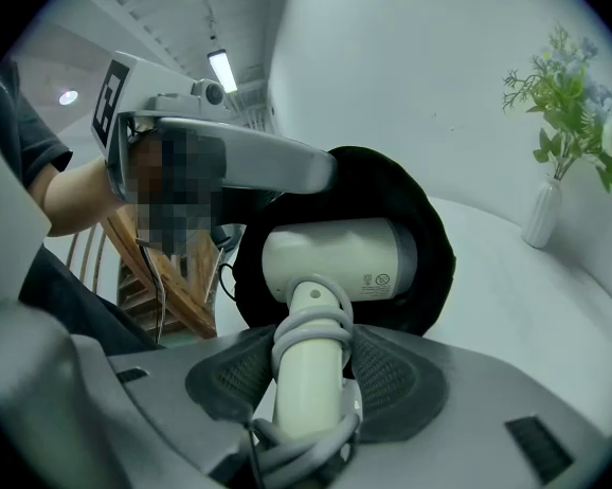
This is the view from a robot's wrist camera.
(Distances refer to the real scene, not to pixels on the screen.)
How far is the spot at pixel 291,235 located from the spot at pixel 248,366?
3.2 inches
What's the z-distance of the spot at pixel 291,235 from the camera?
4.3 inches
What's the 3D distance the spot at pixel 336,313 to the spot at pixel 330,253?
1.5 inches
Distance between the spot at pixel 263,359 and the spot at pixel 313,268 please
2.5 inches
how far away is the spot at pixel 313,268 from the camera in this shot
4.2 inches
Say which is nearer to the lens: the spot at pixel 248,366 or the spot at pixel 330,253.
The spot at pixel 248,366
Give me the range from the camera to the spot at pixel 263,359.
3.0 inches
